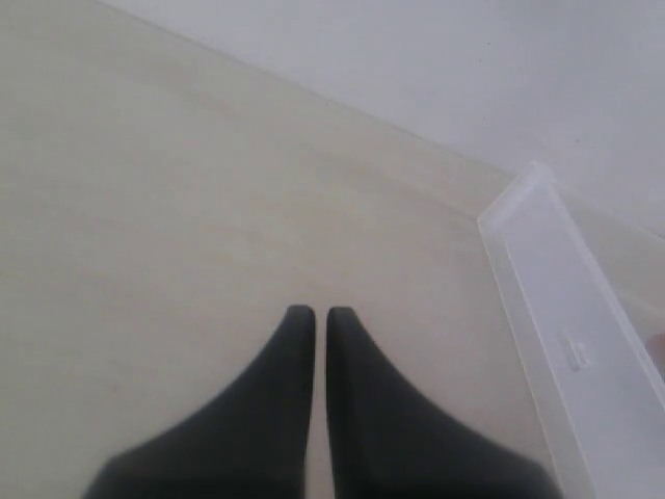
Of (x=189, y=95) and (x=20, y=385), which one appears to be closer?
(x=20, y=385)

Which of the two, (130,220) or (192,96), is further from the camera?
(192,96)

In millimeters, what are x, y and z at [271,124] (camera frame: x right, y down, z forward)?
(-51, -90, 449)

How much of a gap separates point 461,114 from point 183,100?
0.283 metres

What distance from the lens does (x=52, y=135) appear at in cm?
32.1

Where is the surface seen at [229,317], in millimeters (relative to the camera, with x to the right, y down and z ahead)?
(-55, 50, 280)

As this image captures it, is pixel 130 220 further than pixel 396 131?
No

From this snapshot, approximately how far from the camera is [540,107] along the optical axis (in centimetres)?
53.4

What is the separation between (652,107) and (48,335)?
22.96 inches

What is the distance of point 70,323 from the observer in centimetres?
24.0

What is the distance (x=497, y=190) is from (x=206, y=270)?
0.377 metres

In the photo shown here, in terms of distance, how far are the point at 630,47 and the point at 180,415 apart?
1.657ft

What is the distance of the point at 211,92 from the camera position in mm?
445

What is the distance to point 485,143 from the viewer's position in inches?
22.14

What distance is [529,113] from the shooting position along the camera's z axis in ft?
1.768

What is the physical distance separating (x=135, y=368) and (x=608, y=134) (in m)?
0.536

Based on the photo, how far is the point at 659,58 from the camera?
49.8 centimetres

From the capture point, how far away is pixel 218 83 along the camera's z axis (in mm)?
461

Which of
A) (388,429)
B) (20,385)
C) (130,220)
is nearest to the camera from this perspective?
(388,429)

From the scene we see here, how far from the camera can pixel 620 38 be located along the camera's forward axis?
1.583 feet

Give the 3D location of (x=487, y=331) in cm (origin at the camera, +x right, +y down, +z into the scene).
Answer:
(11.4, 7.5, 37.0)

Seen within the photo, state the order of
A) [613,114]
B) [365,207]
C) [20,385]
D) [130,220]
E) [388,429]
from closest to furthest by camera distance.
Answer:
1. [388,429]
2. [20,385]
3. [130,220]
4. [365,207]
5. [613,114]

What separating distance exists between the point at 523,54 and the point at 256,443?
19.92 inches
